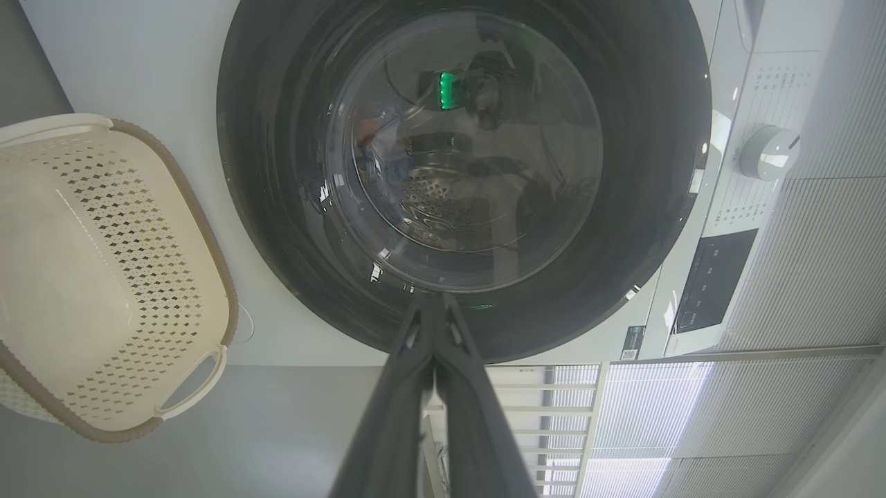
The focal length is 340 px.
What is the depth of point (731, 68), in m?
0.29
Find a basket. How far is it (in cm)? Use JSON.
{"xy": [118, 299], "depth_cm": 42.6}
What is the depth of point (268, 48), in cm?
29.0
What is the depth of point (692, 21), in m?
0.26
